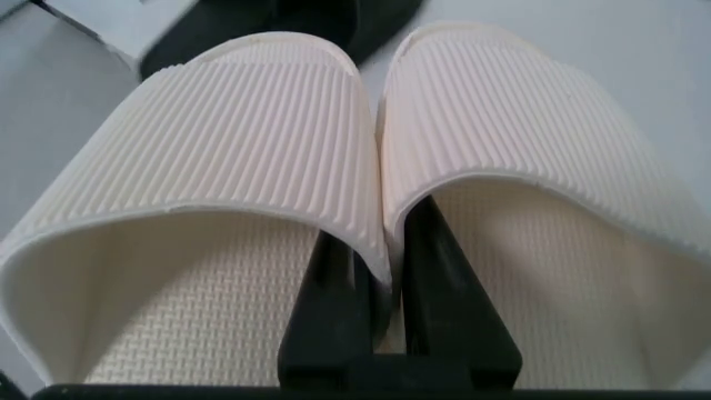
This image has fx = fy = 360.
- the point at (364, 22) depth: 357 mm
